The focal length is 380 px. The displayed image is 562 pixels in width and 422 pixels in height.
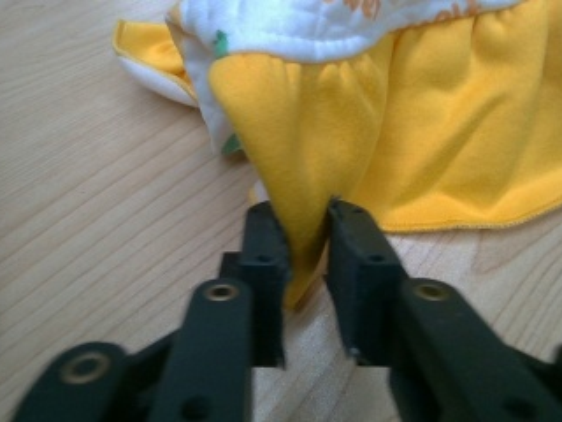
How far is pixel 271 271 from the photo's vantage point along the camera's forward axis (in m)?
0.08

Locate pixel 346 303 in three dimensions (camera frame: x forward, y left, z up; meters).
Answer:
(0.083, -0.014, -0.020)

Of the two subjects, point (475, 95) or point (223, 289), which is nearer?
point (223, 289)

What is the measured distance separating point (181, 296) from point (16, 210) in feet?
0.28

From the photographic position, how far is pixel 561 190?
0.13 meters

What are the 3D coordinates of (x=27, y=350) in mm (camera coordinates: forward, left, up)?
(122, 84, -46)

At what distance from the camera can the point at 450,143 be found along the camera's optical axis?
12.0 centimetres

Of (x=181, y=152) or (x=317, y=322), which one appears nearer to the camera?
(x=317, y=322)

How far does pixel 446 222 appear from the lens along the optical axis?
12.0cm

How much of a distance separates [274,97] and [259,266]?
0.04 metres

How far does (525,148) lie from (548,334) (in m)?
0.06

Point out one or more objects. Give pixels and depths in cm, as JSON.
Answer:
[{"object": "yellow skirt", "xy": [439, 132], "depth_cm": 12.0}]

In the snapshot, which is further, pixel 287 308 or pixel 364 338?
pixel 287 308

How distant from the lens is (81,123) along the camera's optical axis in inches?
6.93

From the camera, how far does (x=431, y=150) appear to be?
0.393 feet

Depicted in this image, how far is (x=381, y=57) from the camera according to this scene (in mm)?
105

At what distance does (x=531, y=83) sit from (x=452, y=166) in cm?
3.5

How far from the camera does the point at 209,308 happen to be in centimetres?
6.7
